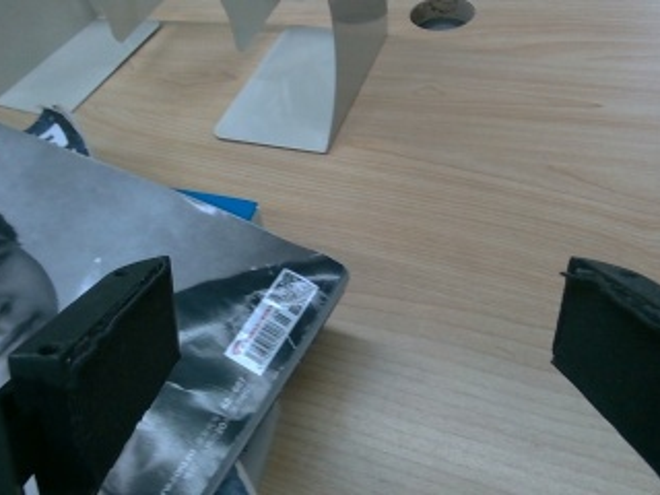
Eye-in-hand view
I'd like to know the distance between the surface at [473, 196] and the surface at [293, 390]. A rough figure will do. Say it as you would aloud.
fourteen centimetres

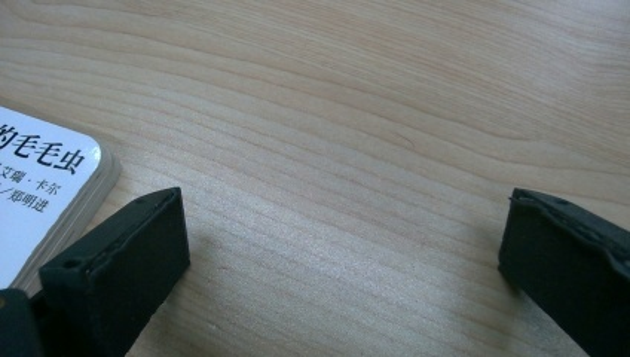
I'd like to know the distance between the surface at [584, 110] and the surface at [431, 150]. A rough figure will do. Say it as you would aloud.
six centimetres

